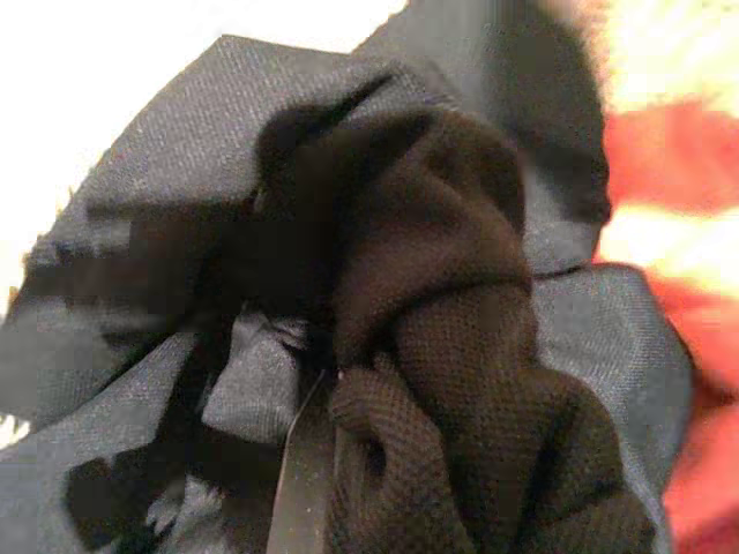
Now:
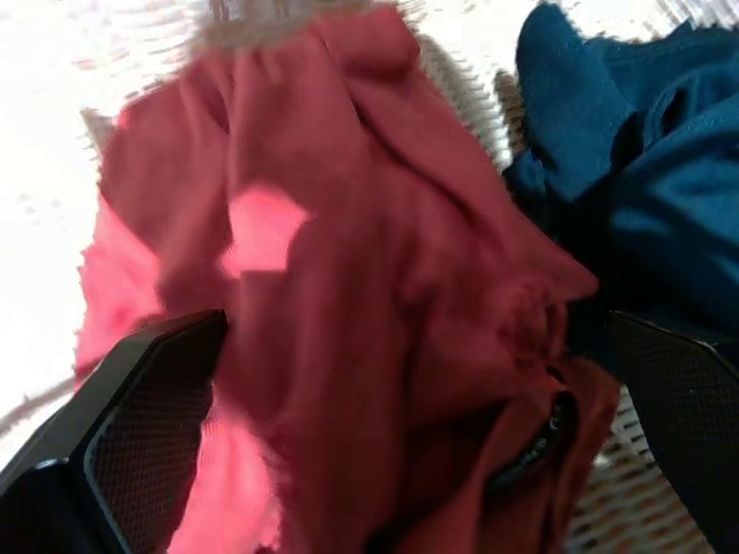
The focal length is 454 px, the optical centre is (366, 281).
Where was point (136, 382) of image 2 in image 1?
on the gripper
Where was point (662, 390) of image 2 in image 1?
out of view
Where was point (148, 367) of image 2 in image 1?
on the gripper
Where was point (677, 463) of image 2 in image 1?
on the gripper
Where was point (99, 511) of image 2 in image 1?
on the gripper
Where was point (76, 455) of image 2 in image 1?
on the gripper
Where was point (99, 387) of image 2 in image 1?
on the gripper
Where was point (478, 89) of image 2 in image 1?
out of view
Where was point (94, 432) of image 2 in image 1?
on the gripper
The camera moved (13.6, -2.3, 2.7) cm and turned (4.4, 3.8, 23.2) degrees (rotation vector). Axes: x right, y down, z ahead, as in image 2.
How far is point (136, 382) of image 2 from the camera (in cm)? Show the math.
Same point in image 1: it moves with the camera, so can't triangulate
Estimated depth ≈ 7.4 cm
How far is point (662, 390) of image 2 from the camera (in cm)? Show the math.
Same point in image 1: out of view, so can't triangulate
Estimated depth ≈ 9.1 cm
